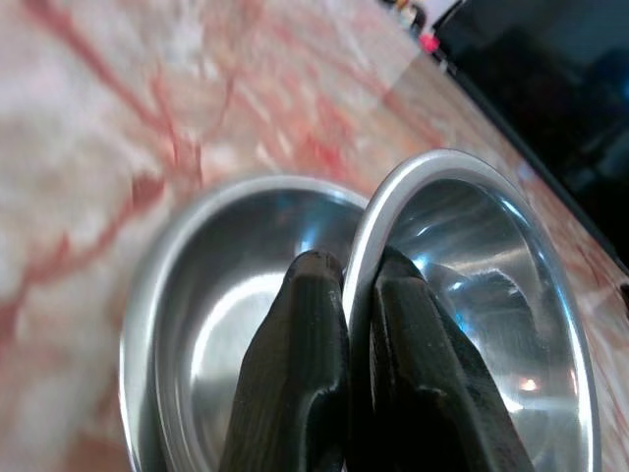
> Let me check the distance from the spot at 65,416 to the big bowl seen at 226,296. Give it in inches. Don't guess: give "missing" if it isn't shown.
Approximately 2.6 inches.
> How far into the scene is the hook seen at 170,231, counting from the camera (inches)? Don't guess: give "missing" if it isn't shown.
missing
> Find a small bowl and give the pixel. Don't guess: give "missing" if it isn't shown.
490,296
